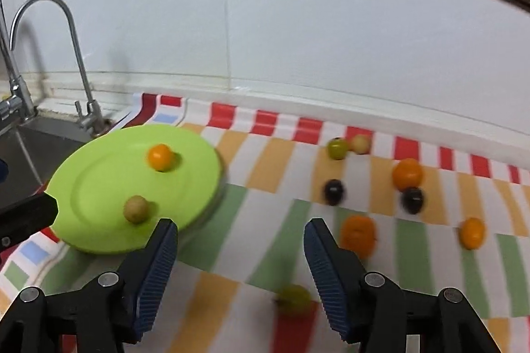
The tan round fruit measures 2.8 cm across.
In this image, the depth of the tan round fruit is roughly 26.8 cm.
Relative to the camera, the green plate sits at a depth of 32.8 cm.
